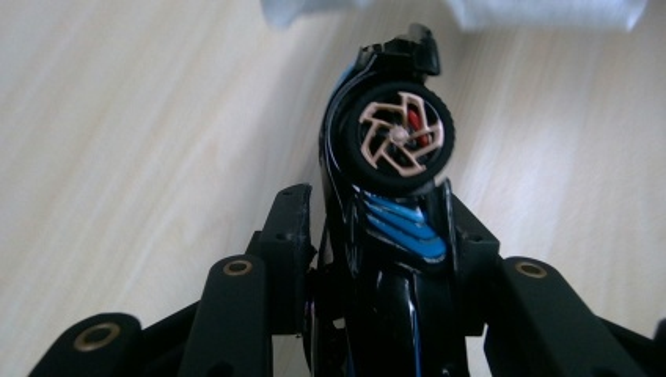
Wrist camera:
hey which is further back, the tan-spoked wheel at (399, 135) or the spot at pixel (214, 46) the spot at pixel (214, 46)
hey which is further back, the spot at pixel (382, 324) or the spot at pixel (613, 123) the spot at pixel (613, 123)
hey which is further back, the spot at pixel (307, 88) or the spot at pixel (401, 140) the spot at pixel (307, 88)
Give me the range from the camera to the spot at pixel (215, 167). 6.2 inches
